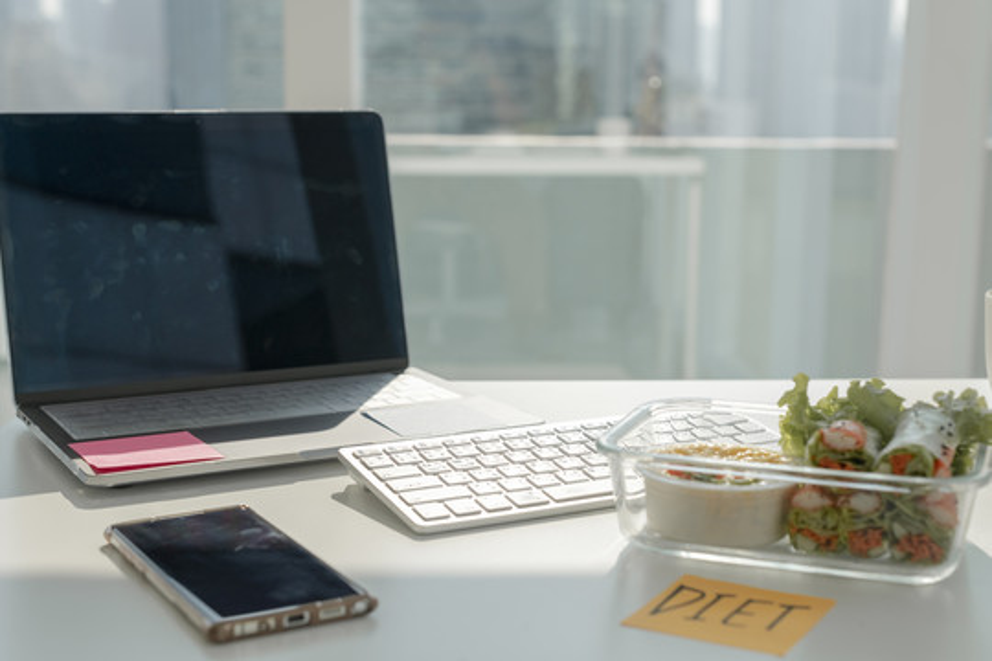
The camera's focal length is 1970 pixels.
Query: Distance of the pink sticky note located at 144,450 from the lens?
(A) 1.15 m
(B) 1.86 m
Result: (A)
Query: Which one is more in the foreground, the white wireless keyboard located at 487,476 or the smartphone?
(A) the smartphone
(B) the white wireless keyboard
Result: (A)
Query: Find which of the spring roll located at 844,447 and the laptop keyboard located at 243,404 lies farther from the camera.
(A) the laptop keyboard
(B) the spring roll
Result: (A)
Query: What's your best estimate of how long the laptop keyboard located at 243,404 is?
(A) 0.14 m
(B) 0.26 m
Result: (B)
Query: To pick up the smartphone, how wide is it across?
(A) 0.02 m
(B) 0.07 m
(C) 0.12 m
(D) 0.04 m
Result: (B)
